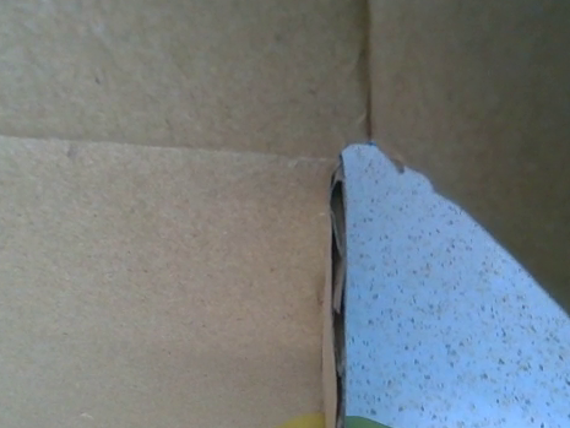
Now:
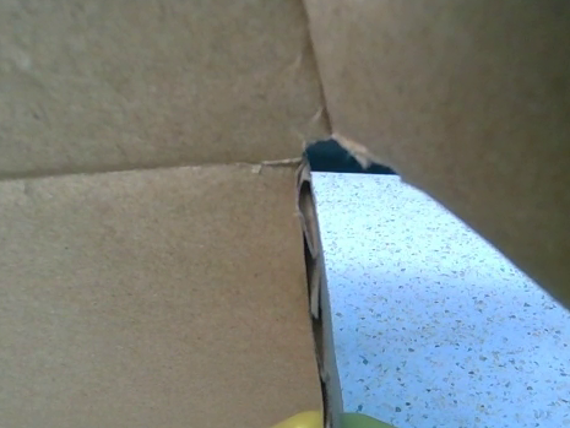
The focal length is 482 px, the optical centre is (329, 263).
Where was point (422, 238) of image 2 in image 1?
[401, 251]
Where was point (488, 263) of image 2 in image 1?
[469, 296]
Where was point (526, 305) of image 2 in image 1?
[501, 362]
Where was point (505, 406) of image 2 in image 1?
out of view
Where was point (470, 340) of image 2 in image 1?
[436, 404]
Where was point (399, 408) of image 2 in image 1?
out of view
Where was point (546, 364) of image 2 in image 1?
out of view
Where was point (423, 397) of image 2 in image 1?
out of view
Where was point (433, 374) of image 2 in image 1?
out of view
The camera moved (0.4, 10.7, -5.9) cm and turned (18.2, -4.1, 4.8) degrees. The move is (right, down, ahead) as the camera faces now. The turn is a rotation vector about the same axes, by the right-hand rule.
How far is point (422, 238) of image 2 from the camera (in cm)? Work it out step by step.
Same point in image 1: (401, 251)
Lens distortion: small
Without the rotation = (401, 251) rotated by (-18.2, 4.1, -4.8) degrees = (446, 401)
Shift in y = 401 - 238 = 163 px
Pixels from centre = 401 - 263 = 138 px
Depth = (focal length * move down - pixels from centre * move ahead) / shift = (482 * 10.7 - 138 * (-5.9)) / 163 = (5157.4 - (-814.2)) / 163 = 5971.6 / 163 = 36.6 cm
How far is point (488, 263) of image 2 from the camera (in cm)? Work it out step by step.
Same point in image 1: (469, 296)
Lens distortion: small
Without the rotation = (469, 296) rotated by (-18.2, 4.1, -4.8) degrees = (529, 447)
Shift in y = 447 - 263 = 184 px
Pixels from centre = 447 - 263 = 184 px
Depth = (focal length * move down - pixels from centre * move ahead) / shift = (482 * 10.7 - 184 * (-5.9)) / 184 = (5157.4 - (-1085.6)) / 184 = 6243 / 184 = 33.9 cm
